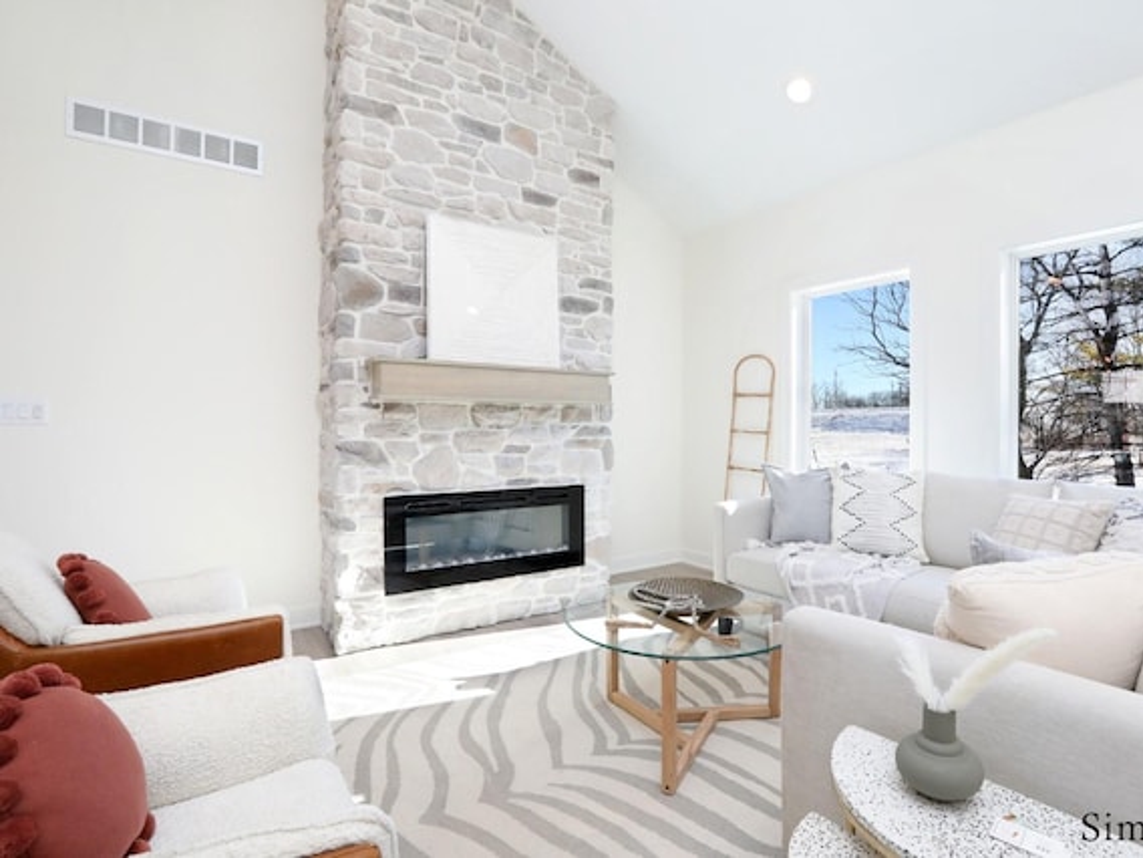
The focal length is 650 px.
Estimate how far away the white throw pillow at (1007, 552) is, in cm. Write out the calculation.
Endpoints: (970, 559), (1064, 554)
Real span ≈ 29.0 cm
Apparent span = √((1064 − 970)² + (559 − 554)²) = 94 px
Depth = focal length × real span / apparent span = 650 × 29.0 / 94 = 200.5 cm
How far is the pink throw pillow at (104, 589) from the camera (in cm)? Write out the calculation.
Endpoints: (57, 558), (150, 617)
Real span ≈ 31.9 cm
Apparent span = √((150 − 57)² + (617 − 558)²) = 110 px
Depth = focal length × real span / apparent span = 650 × 31.9 / 110 = 188.5 cm
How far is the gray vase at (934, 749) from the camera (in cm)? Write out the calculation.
Endpoints: (940, 710), (940, 803)
Real span ≈ 15.1 cm
Apparent span = 803 − 710 = 93 px
Depth = focal length × real span / apparent span = 650 × 15.1 / 93 = 105.5 cm
